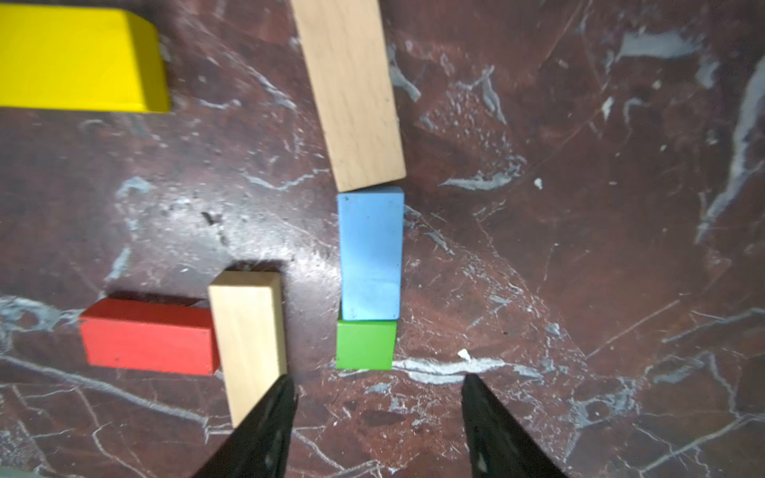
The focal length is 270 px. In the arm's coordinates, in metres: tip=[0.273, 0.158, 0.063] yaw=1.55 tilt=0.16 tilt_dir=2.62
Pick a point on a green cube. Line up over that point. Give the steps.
Green cube: at (365, 339)
Where the gripper would land: (372, 316)
Gap right in the picture ≈ -0.004 m
Gap up in the picture ≈ -0.014 m
Picture right, in the arm's axes = (cos(yaw), sin(yaw)) = (cos(1.55), sin(1.55)) = (0.021, 1.000)
Picture up, in the arm's axes = (-sin(yaw), cos(yaw)) = (-1.000, 0.021)
Move = gap right × picture right + gap up × picture up = -0.004 × (0.021, 1.000) + (-0.014) × (-1.000, 0.021) = (0.014, -0.004) m
New position = tip + move = (0.273, 0.158) + (0.014, -0.004) = (0.287, 0.154) m
Length of the move = √(0.014² + (-0.004)²) = 0.015 m
Lined up before the move (within 0.02 m)? 0.015 < 0.02, so yes
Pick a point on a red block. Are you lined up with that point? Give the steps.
Red block: at (139, 335)
Where the gripper would land: (372, 316)
Gap right in the picture ≈ -0.116 m
Gap up in the picture ≈ -0.010 m
Picture right, in the arm's axes = (cos(yaw), sin(yaw)) = (cos(1.55), sin(1.55)) = (0.021, 1.000)
Picture up, in the arm's axes = (-sin(yaw), cos(yaw)) = (-1.000, 0.021)
Move = gap right × picture right + gap up × picture up = -0.116 × (0.021, 1.000) + (-0.010) × (-1.000, 0.021) = (0.008, -0.116) m
New position = tip + move = (0.273, 0.158) + (0.008, -0.116) = (0.281, 0.042) m
Length of the move = √(0.008² + (-0.116)²) = 0.116 m
Lined up (within 0.02 m)? 0.116 ≥ 0.02, so no
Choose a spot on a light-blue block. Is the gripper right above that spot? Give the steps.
Light-blue block: at (370, 210)
Where the gripper would land: (372, 316)
Gap right in the picture ≈ 0.000 m
Gap up in the picture ≈ 0.050 m
Picture right, in the arm's axes = (cos(yaw), sin(yaw)) = (cos(1.55), sin(1.55)) = (0.021, 1.000)
Picture up, in the arm's axes = (-sin(yaw), cos(yaw)) = (-1.000, 0.021)
Move = gap right × picture right + gap up × picture up = 0.000 × (0.021, 1.000) + 0.050 × (-1.000, 0.021) = (-0.050, 0.001) m
New position = tip + move = (0.273, 0.158) + (-0.050, 0.001) = (0.223, 0.159) m
Length of the move = √((-0.050)² + 0.001²) = 0.050 m
Lined up (within 0.02 m)? 0.050 ≥ 0.02, so no
